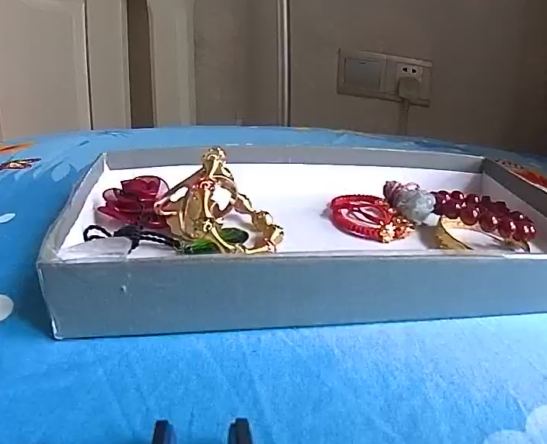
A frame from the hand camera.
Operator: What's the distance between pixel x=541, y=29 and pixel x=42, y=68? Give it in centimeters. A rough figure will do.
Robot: Around 97 centimeters
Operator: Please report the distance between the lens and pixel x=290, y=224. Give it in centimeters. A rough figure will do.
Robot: Around 27 centimeters
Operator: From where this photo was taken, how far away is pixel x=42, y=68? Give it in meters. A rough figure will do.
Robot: Around 0.85 meters
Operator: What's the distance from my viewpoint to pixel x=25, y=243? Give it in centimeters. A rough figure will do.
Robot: Around 25 centimeters
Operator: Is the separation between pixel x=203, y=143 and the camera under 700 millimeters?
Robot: Yes
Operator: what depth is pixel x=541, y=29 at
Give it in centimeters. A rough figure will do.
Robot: Around 78 centimeters
